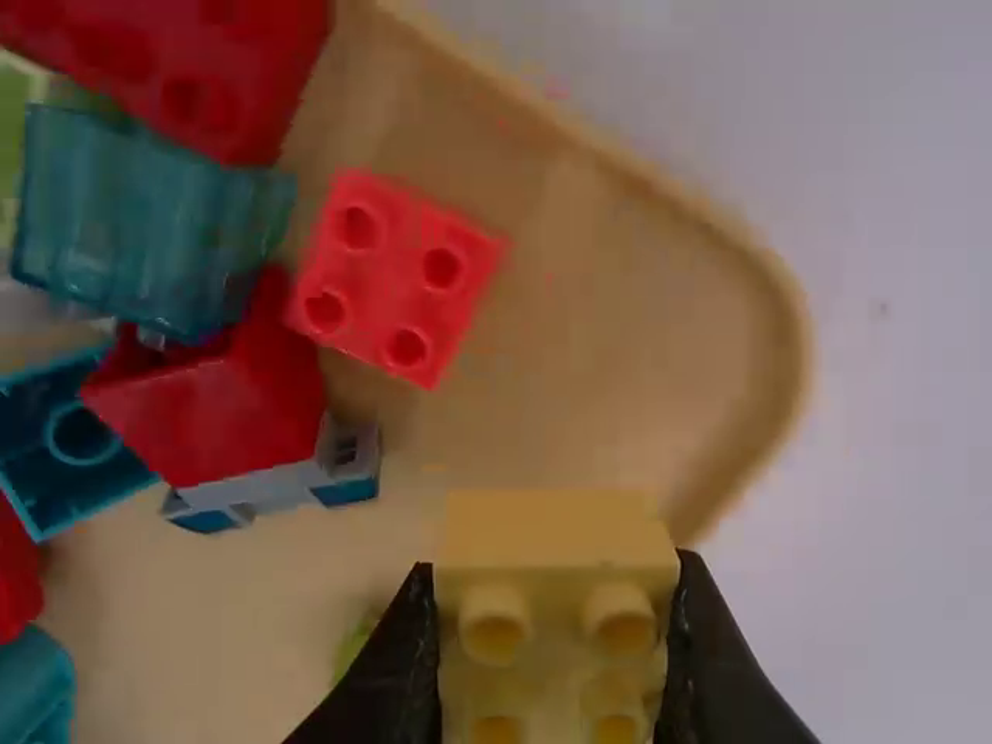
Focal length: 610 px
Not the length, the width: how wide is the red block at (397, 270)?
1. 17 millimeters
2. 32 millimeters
2. 32 millimeters

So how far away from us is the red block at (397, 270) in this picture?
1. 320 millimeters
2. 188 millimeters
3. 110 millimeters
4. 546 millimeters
3. 110 millimeters

